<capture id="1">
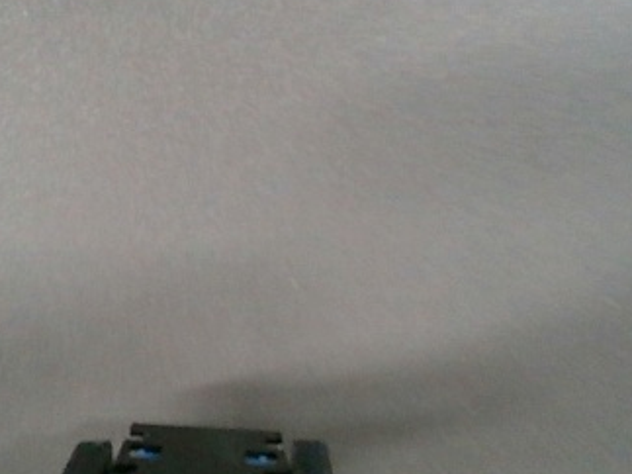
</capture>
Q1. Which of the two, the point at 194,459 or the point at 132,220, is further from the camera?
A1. the point at 132,220

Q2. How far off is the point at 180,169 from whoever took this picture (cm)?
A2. roughly 17.9 centimetres

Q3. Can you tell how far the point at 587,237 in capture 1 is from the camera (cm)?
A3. roughly 19.1 centimetres

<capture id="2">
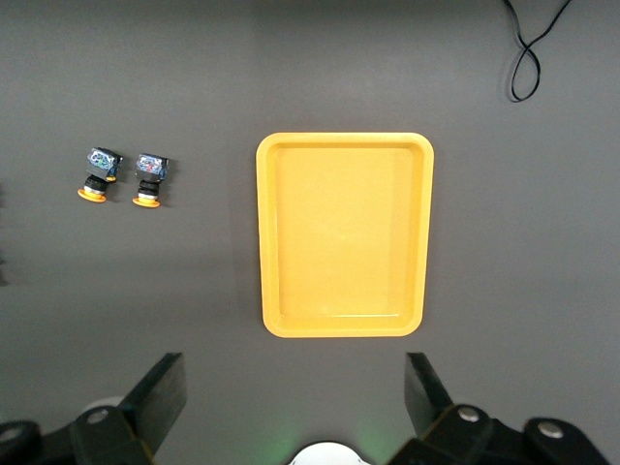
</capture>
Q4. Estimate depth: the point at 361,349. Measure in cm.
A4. roughly 67.0 centimetres

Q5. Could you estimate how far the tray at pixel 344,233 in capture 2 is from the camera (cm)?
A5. roughly 61.5 centimetres

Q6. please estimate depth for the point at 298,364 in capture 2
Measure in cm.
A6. roughly 67.8 centimetres

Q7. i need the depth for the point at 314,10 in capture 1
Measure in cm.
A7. roughly 17.5 centimetres

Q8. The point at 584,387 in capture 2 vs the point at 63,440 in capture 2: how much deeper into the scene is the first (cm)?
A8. roughly 59.0 centimetres

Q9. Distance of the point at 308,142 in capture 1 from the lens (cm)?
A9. roughly 18.0 centimetres

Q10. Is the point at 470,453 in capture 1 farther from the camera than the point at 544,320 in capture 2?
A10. no

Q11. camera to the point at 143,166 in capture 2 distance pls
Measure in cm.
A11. roughly 56.3 centimetres

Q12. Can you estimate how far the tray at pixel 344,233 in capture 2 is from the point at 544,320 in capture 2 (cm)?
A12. roughly 39.3 centimetres

